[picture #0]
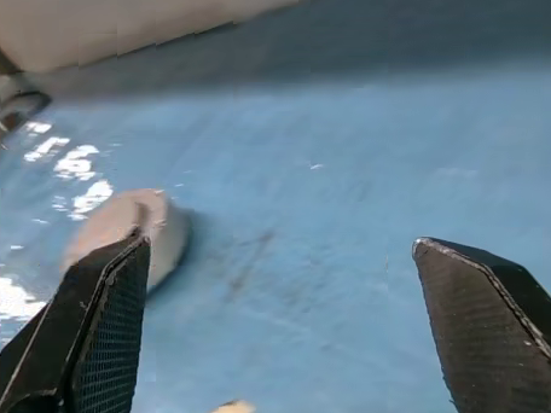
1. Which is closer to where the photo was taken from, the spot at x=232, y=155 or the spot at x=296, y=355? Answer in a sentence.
In the depth comparison of the spot at x=232, y=155 and the spot at x=296, y=355, the closer one is the spot at x=296, y=355.
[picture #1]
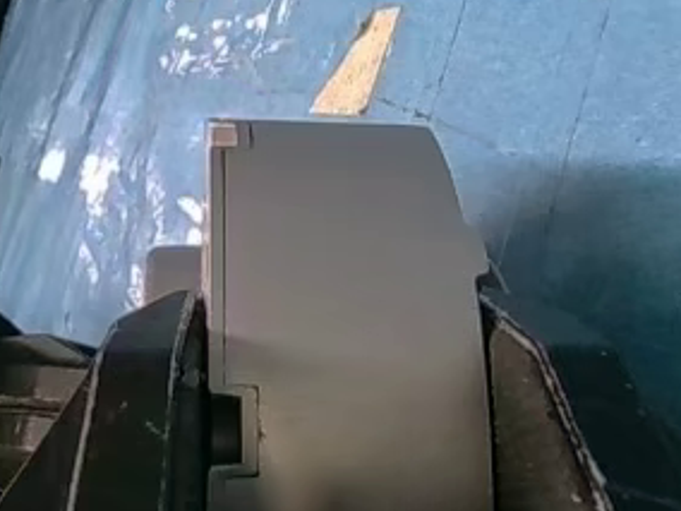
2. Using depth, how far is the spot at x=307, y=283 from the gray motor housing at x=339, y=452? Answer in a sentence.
As the crow flies, the spot at x=307, y=283 to the gray motor housing at x=339, y=452 is 0.016 meters.
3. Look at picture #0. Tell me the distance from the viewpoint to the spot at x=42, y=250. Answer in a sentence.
Measured from the camera, the spot at x=42, y=250 is 0.457 meters away.
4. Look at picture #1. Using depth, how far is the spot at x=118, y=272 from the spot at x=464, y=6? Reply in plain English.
Straight-line distance, the spot at x=118, y=272 to the spot at x=464, y=6: 0.181 meters.
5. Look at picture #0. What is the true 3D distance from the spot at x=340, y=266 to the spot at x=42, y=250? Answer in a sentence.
The spot at x=42, y=250 lies at a distance from the spot at x=340, y=266 of about 0.325 meters.
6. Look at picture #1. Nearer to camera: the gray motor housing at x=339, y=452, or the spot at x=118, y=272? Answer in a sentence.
The nearer to the camera, of the gray motor housing at x=339, y=452 and the spot at x=118, y=272, is the gray motor housing at x=339, y=452.
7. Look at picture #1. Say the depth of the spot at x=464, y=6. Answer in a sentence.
Looking through the camera, the spot at x=464, y=6 is about 0.180 meters away.
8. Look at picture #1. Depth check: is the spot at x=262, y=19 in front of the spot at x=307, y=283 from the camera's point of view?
no
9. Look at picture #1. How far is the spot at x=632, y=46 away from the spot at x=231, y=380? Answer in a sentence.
Between the spot at x=632, y=46 and the spot at x=231, y=380, the distance is 0.085 meters.
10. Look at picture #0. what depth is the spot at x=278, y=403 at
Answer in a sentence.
In camera coordinates, the spot at x=278, y=403 has a depth of 0.228 meters.
